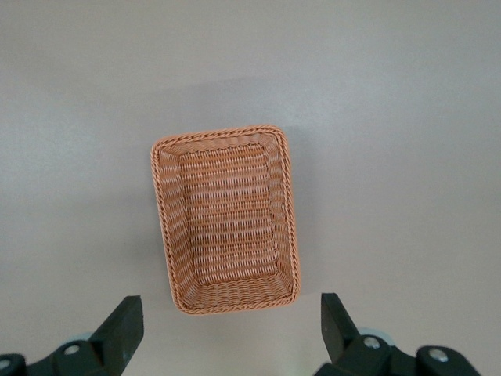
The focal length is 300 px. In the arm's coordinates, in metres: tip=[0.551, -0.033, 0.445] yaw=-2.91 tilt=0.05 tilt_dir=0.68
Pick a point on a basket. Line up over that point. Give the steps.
Basket: pixel (227, 220)
Spot straight below the gripper: (253, 189)
Offset right in the picture: about -0.054 m
Offset up in the picture: about -0.063 m
Picture right, in the arm's axes = (cos(yaw), sin(yaw)) = (cos(-2.91), sin(-2.91)) = (-0.973, -0.230)
Picture up, in the arm's axes = (-sin(yaw), cos(yaw)) = (0.230, -0.973)
Move = offset right * picture right + offset up * picture up = -0.054 * (-0.973, -0.230) + (-0.063) * (0.230, -0.973) = (0.038, 0.074) m
New position = tip + move = (0.551, -0.033) + (0.038, 0.074) = (0.589, 0.041) m
Length of the move = sqrt(0.038^2 + 0.074^2) = 0.083 m
Lined up to begin with (within 0.02 m)? 0.083 >= 0.02, so no
